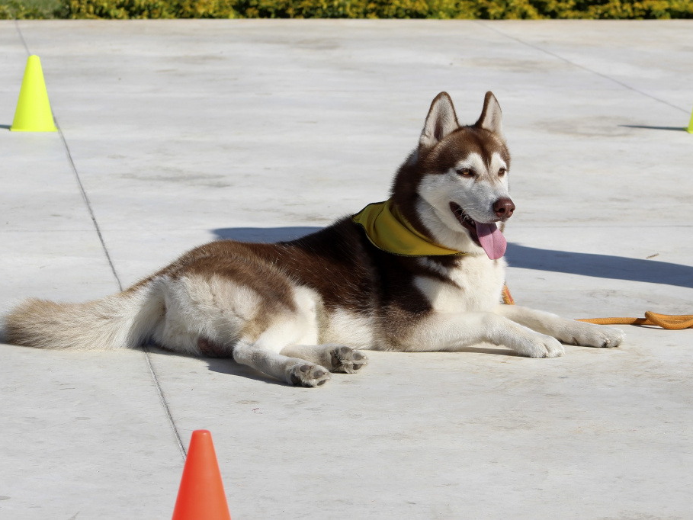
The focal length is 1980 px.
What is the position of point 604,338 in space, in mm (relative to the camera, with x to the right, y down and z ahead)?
(1183, 362, 9110)

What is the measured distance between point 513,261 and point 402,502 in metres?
6.04

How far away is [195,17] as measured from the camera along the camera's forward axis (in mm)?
34276

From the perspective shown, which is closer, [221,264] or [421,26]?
[221,264]

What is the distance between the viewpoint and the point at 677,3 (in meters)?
36.1

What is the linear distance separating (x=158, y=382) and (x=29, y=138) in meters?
10.5

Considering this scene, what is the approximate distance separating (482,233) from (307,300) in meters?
0.83

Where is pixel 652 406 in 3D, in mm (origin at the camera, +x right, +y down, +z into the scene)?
(1190, 571, 7722)

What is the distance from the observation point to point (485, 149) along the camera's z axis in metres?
8.96

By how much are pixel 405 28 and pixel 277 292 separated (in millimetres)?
24692

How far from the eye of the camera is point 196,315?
841 cm

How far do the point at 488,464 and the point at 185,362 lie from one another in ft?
7.46

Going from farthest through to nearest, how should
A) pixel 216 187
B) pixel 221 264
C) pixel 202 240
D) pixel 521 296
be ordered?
pixel 216 187, pixel 202 240, pixel 521 296, pixel 221 264

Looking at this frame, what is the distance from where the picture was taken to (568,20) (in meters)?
35.5

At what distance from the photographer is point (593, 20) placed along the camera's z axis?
1399 inches

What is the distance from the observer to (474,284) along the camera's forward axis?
908 centimetres

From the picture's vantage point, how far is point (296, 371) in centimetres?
796

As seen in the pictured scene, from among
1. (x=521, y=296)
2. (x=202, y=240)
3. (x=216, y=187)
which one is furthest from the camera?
(x=216, y=187)

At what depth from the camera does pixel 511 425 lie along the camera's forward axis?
24.0 ft

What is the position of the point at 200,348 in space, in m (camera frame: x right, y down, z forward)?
(-0.64, 0.39, 8.69)

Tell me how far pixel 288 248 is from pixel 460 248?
0.79 m

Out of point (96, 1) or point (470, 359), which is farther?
point (96, 1)

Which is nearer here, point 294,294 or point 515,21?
point 294,294
